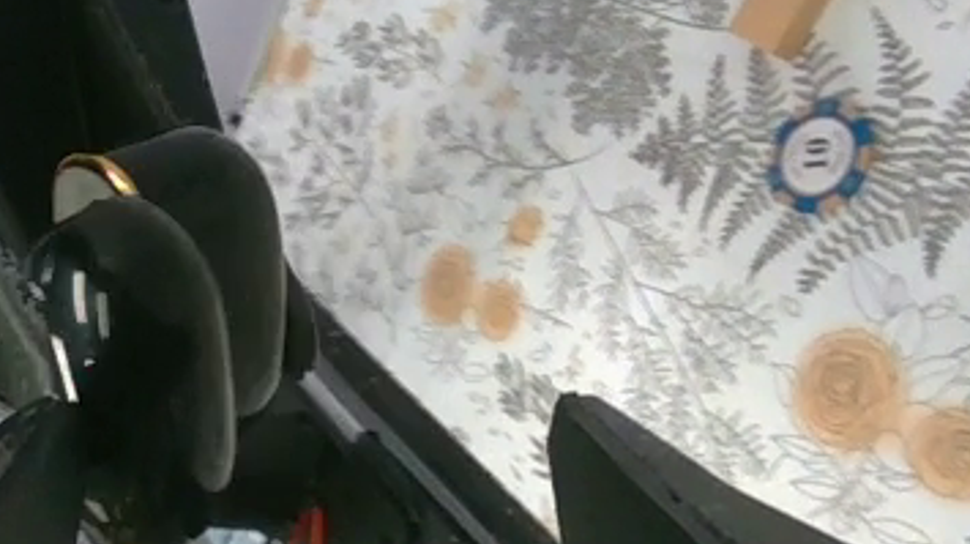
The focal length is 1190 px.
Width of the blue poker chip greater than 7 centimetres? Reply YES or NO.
NO

